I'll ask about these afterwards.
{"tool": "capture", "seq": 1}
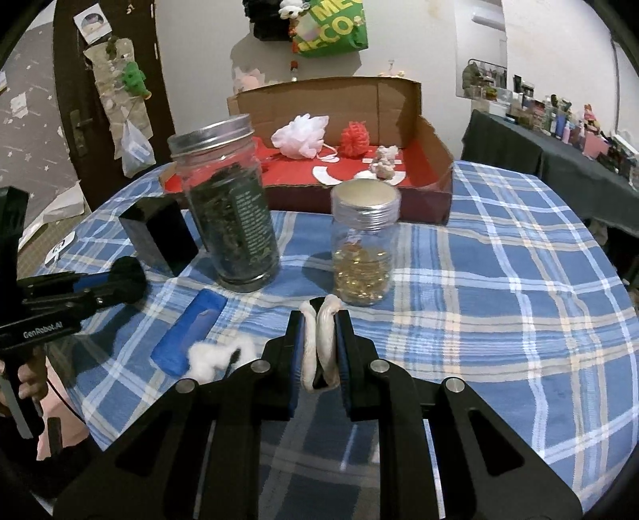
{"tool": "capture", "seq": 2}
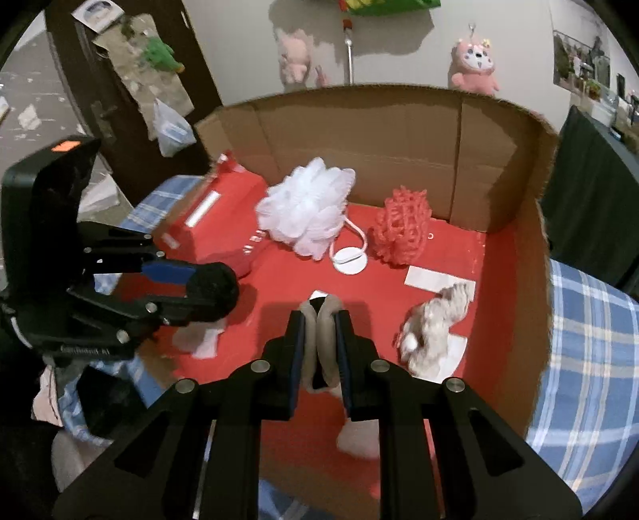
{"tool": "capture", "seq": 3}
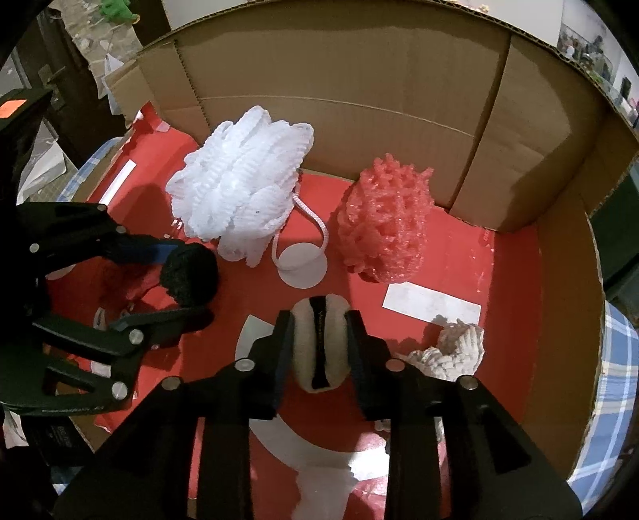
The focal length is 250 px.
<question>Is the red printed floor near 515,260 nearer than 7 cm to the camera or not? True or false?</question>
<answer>false</answer>
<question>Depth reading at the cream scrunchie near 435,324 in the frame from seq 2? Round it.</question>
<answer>Depth: 14 cm.</answer>
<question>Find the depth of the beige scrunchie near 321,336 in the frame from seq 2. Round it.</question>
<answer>Depth: 11 cm.</answer>
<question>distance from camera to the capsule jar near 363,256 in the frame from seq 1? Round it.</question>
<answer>The camera is 15 cm from the capsule jar near 363,256 in the frame from seq 1.</answer>
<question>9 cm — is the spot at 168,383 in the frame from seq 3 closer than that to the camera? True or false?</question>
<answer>true</answer>
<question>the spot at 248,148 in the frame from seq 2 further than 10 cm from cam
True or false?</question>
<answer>true</answer>
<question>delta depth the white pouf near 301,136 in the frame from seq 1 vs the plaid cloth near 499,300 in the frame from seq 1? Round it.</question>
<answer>Around 22 cm, I think.</answer>
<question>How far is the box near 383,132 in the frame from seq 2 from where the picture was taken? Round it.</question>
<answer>The box near 383,132 in the frame from seq 2 sits about 20 cm away.</answer>
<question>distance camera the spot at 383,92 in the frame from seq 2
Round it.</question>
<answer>I'd say 17 cm.</answer>
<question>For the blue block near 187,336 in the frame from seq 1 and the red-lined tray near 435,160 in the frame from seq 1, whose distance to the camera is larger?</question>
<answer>The red-lined tray, by depth.</answer>
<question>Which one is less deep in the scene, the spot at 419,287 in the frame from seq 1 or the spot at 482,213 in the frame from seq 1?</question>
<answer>The spot at 419,287 in the frame from seq 1 is the nearer one.</answer>
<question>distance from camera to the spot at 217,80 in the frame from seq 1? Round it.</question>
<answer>112 cm, roughly.</answer>
